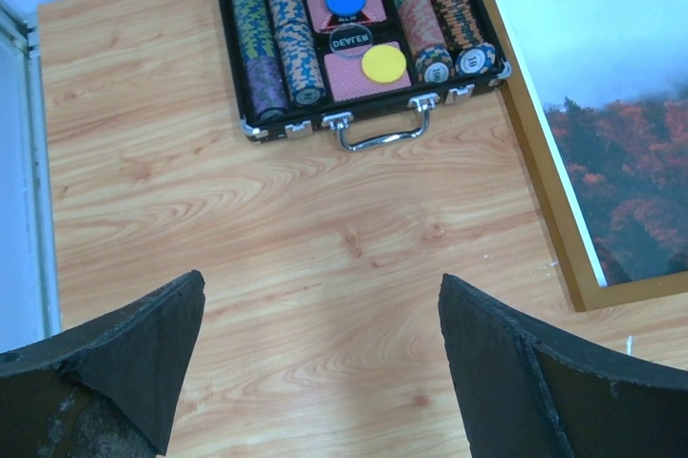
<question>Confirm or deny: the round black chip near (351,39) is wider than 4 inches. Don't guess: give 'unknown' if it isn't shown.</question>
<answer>No</answer>
